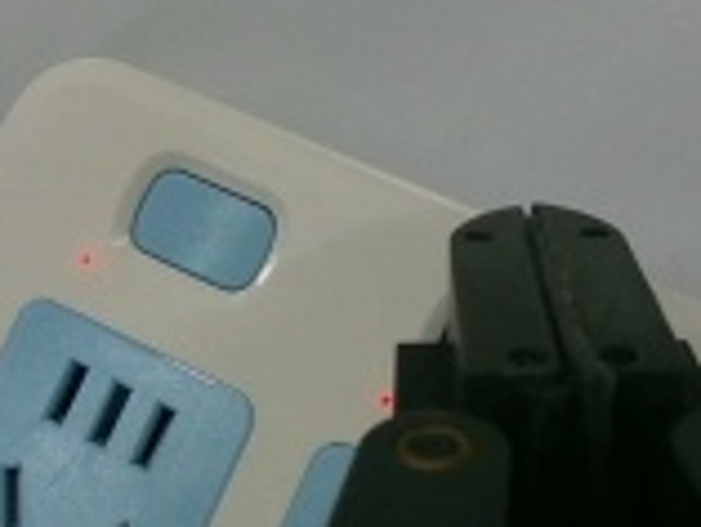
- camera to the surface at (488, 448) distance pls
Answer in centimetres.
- Around 7.1cm
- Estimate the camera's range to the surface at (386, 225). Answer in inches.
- Around 4.7in
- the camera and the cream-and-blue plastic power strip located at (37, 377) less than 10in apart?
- Yes
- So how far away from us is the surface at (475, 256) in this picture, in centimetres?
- Around 9.9cm
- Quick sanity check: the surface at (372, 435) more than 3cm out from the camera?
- Yes
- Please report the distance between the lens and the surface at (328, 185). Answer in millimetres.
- Around 122mm
